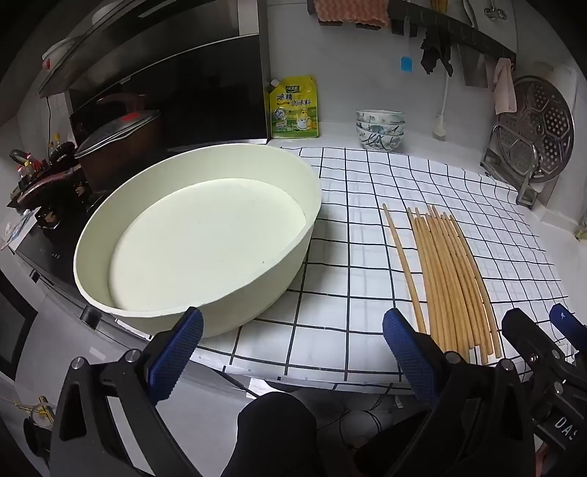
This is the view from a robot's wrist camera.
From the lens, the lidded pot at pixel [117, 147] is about 25.4 cm away.
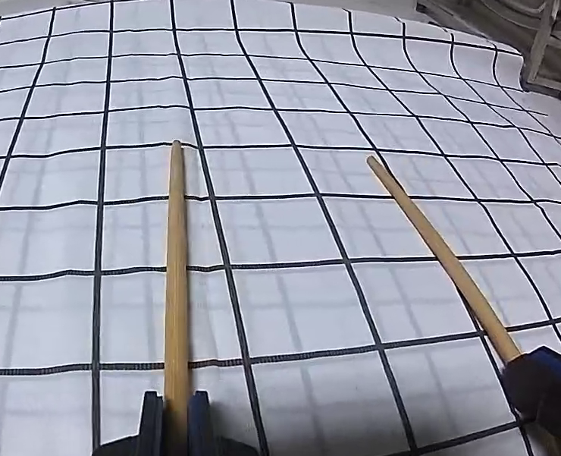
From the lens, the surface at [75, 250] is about 16.3 cm away.
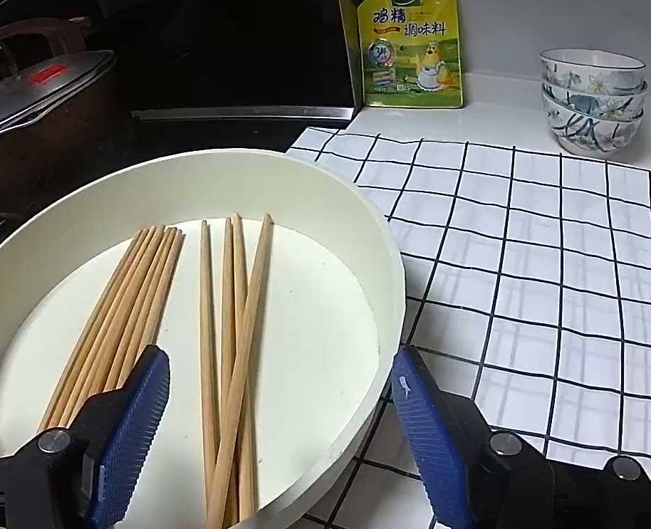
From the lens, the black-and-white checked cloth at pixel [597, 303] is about 26.6 cm away.
